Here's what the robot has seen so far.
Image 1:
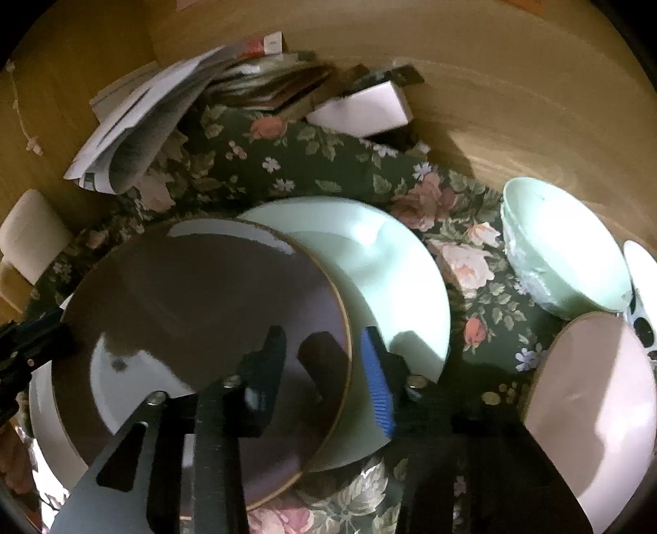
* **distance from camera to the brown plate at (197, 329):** 0.149 m
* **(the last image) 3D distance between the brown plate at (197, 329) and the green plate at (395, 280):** 0.132 m
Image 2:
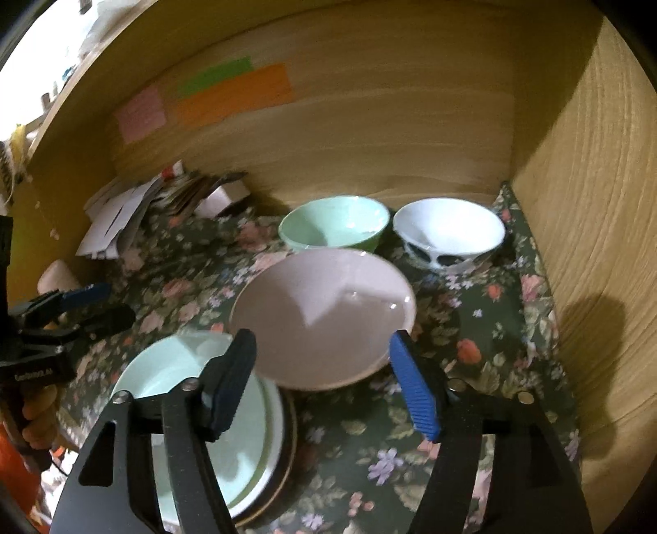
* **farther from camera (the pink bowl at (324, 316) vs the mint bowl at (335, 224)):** the mint bowl
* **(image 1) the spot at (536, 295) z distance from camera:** 0.128 m
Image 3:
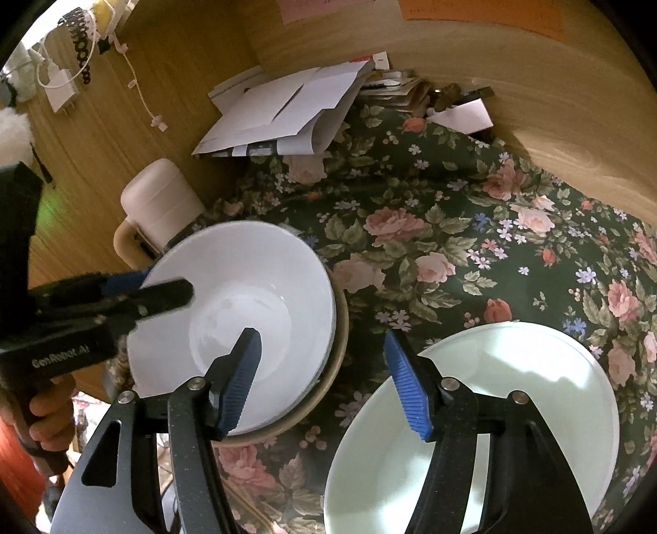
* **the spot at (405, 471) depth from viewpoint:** 0.111 m
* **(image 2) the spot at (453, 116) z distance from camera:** 0.262 m
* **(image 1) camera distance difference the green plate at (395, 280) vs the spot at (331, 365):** 0.043 m
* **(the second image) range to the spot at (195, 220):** 0.341 m
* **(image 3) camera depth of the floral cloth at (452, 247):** 0.211 m
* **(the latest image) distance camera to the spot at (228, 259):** 0.184 m
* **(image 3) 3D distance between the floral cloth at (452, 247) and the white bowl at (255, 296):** 0.176 m
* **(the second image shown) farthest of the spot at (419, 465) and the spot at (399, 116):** the spot at (399, 116)
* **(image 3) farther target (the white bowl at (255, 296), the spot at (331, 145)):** the spot at (331, 145)
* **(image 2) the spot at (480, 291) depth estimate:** 0.248 m
